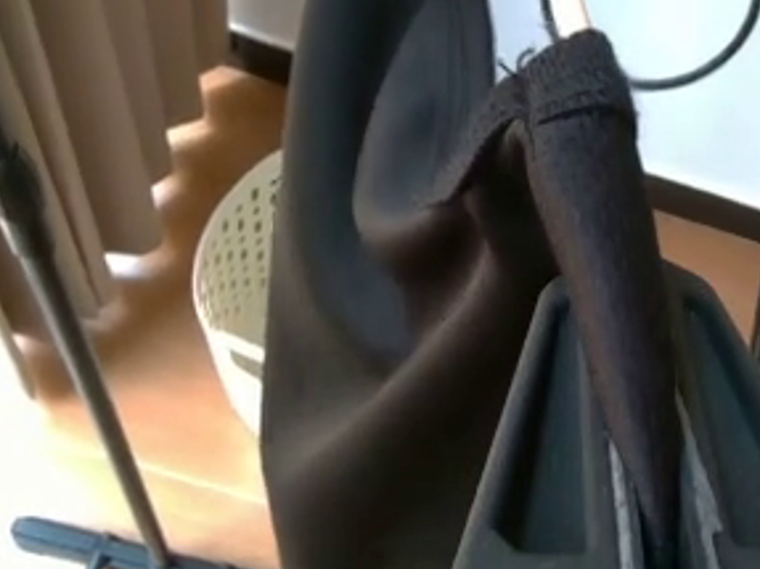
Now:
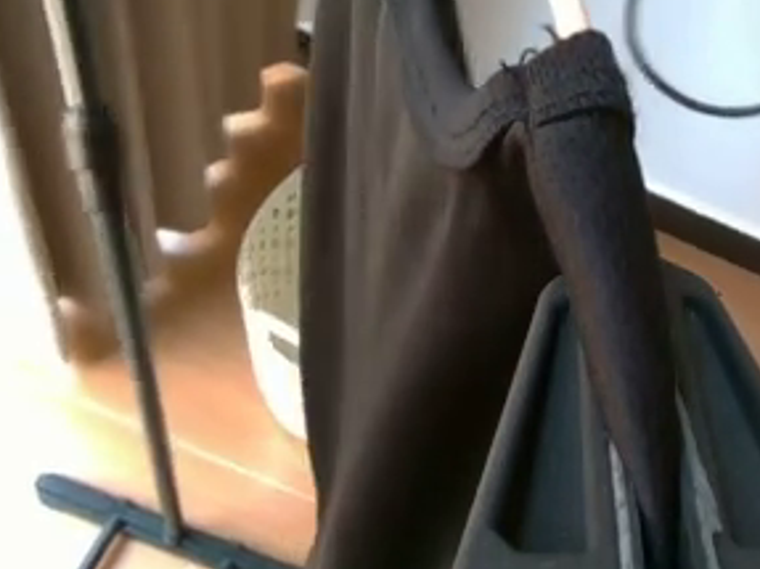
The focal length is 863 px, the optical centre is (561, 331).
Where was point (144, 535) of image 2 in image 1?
[130, 568]
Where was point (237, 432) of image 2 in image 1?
[215, 452]
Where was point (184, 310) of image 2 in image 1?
[146, 334]
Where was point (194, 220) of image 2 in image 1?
[145, 241]
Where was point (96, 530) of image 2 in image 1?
[81, 568]
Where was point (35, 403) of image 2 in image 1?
[3, 446]
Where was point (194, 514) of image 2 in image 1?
[179, 540]
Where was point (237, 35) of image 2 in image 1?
[166, 45]
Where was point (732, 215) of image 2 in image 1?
[691, 176]
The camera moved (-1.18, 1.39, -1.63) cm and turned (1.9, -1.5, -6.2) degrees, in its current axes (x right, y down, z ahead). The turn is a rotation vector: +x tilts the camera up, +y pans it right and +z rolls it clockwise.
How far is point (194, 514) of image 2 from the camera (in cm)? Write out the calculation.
In image 1: (179, 540)
Lens distortion: small
Without the rotation = (179, 540) rotated by (-1.9, 1.5, 6.2) degrees = (181, 527)
Disparity in x = 181 - 194 = -13 px
Pixels from centre = 181 - 561 = -380 px
Depth = (focal length * move right - pixels from centre * move ahead) / disparity = (863 * (-1.18) - (-380) * (-1.63)) / (-13) = (-1018.34 - 619.4) / (-13) = -1637.74 / (-13) = 126.0 cm
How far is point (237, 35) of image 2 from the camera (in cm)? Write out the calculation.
In image 1: (166, 45)
Lens distortion: small
Without the rotation = (166, 45) rotated by (-1.9, 1.5, 6.2) degrees = (228, 41)
Disparity in x = 228 - 237 = -9 px, too small to triangulate
Estimated depth: about 144.8 cm
